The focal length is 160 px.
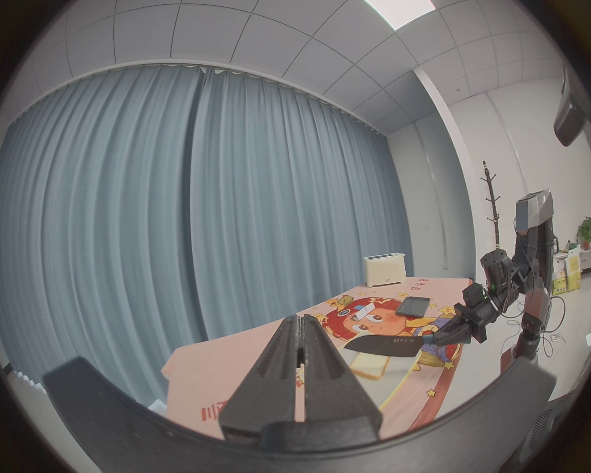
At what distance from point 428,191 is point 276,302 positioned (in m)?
2.85

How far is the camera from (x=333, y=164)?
1637 millimetres

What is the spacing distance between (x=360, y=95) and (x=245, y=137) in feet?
5.84

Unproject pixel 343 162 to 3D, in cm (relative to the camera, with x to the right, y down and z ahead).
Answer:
(56.4, -85.9, 174.2)

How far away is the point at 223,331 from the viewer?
89.8cm

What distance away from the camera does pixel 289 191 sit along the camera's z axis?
131.1 cm

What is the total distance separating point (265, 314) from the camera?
106.7 cm

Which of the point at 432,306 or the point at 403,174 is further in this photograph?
the point at 403,174

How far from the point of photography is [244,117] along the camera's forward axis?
3.732 feet

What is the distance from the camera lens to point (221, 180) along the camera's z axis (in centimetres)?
99.6

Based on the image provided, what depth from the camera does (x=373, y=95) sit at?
162.7 cm

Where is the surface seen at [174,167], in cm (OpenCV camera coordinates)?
(-78.4, -44.1, 83.3)

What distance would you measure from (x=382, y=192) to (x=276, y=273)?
1.92 metres

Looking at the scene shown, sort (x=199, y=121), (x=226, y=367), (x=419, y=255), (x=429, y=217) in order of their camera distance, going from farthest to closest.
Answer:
(x=419, y=255)
(x=429, y=217)
(x=199, y=121)
(x=226, y=367)

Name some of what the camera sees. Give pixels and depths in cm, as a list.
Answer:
- cream toaster (383,270): 80.1 cm
- dark grey plate (413,305): 50.0 cm

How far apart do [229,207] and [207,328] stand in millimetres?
796

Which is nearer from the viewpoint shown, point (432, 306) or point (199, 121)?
point (432, 306)

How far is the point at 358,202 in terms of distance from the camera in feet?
5.84
